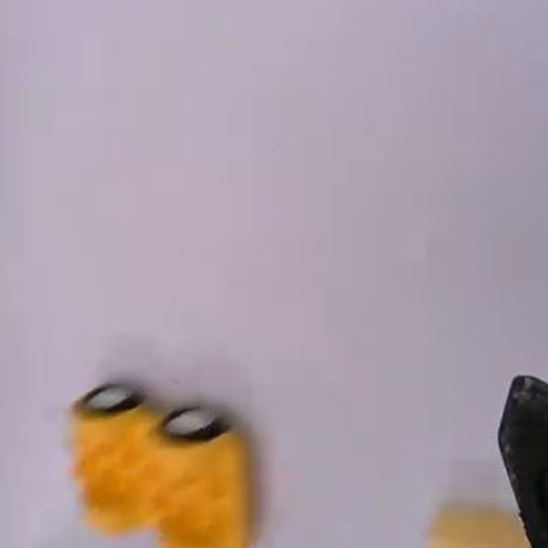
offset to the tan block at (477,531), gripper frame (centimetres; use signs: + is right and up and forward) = +8.6, -10.9, +5.6
